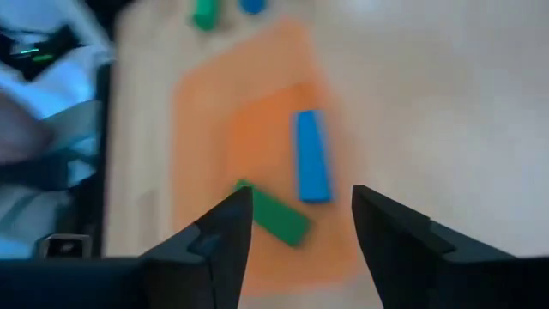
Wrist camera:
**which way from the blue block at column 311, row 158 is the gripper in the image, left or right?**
left

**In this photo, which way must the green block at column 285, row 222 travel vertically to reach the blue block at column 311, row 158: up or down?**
up

